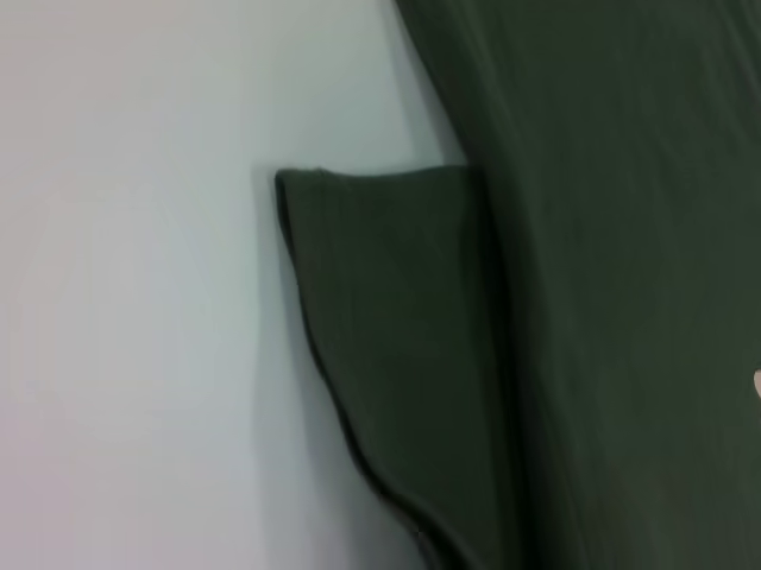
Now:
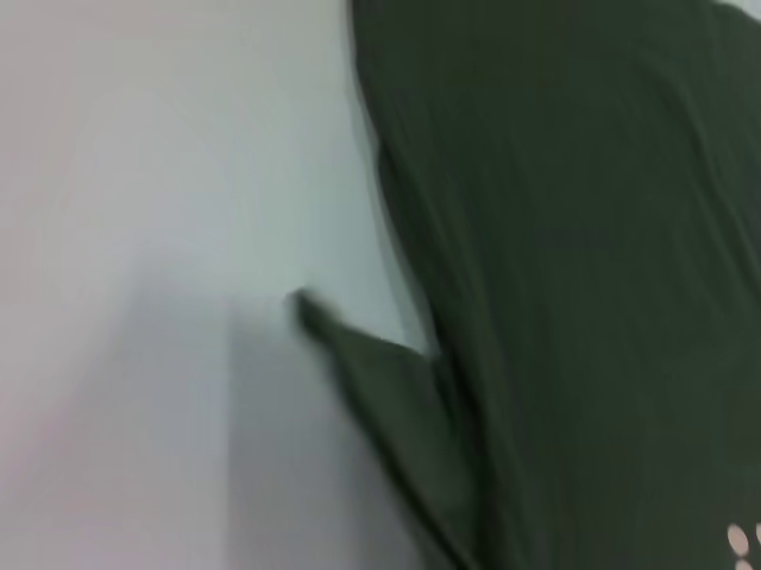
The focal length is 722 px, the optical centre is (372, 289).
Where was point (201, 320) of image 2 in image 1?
[121, 51]
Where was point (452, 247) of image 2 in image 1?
[455, 25]
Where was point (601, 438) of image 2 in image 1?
[620, 267]
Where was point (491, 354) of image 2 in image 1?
[498, 154]
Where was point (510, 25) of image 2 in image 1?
out of view
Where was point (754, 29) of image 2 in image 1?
out of view
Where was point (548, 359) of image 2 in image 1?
[564, 171]
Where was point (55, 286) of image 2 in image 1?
out of view
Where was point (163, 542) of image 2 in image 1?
[54, 318]
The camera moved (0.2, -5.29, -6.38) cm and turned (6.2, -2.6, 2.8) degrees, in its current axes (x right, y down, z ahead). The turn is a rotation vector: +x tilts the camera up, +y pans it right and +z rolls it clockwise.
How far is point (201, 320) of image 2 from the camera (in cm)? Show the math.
Same point in image 1: (121, 51)
Lens distortion: small
With the camera's turn undone = (121, 51) rotated by (-6.2, 2.6, -2.8) degrees = (155, 149)
Disparity in y = 149 - 320 = -171 px
Pixels from centre = 149 - 289 = -140 px
Depth = (focal length * move down - pixels from centre * move ahead) / disparity = (722 * (-5.29) - (-140) * (-6.38)) / (-171) = (-3819.38 - 893.2) / (-171) = -4712.58 / (-171) = 27.6 cm
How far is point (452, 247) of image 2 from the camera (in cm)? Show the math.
Same point in image 1: (455, 25)
Lens distortion: small
With the camera's turn undone = (455, 25) rotated by (-6.2, 2.6, -2.8) degrees = (474, 105)
Disparity in y = 105 - 247 = -142 px
Pixels from centre = 105 - 289 = -184 px
Depth = (focal length * move down - pixels from centre * move ahead) / disparity = (722 * (-5.29) - (-184) * (-6.38)) / (-142) = (-3819.38 - 1173.92) / (-142) = -4993.3 / (-142) = 35.2 cm
